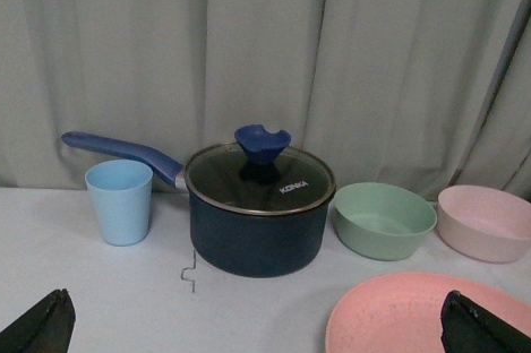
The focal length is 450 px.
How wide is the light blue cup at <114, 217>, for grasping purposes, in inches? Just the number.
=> 2.5
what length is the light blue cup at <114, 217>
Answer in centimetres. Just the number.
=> 10.2
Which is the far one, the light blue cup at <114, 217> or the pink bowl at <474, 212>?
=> pink bowl
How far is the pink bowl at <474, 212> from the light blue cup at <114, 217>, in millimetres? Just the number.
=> 469
